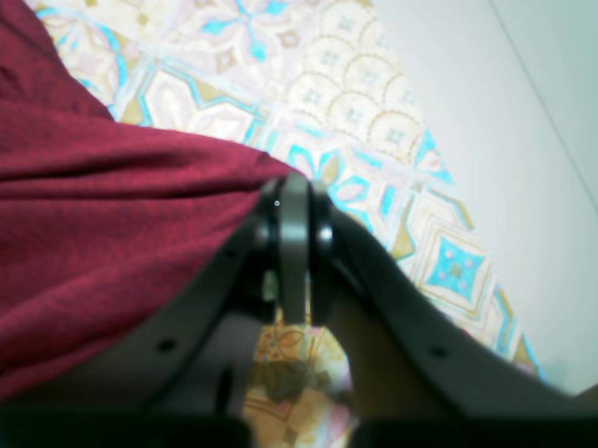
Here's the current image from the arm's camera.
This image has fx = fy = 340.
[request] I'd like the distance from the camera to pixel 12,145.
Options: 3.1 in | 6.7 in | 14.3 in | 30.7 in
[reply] 6.7 in
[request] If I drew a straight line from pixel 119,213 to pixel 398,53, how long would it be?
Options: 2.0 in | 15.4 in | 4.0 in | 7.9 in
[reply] 7.9 in
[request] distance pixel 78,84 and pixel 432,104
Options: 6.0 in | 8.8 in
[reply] 8.8 in
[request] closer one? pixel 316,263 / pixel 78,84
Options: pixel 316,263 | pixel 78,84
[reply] pixel 316,263
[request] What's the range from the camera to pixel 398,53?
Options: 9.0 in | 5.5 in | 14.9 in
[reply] 9.0 in
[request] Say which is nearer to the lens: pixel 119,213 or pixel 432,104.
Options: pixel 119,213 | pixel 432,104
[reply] pixel 119,213
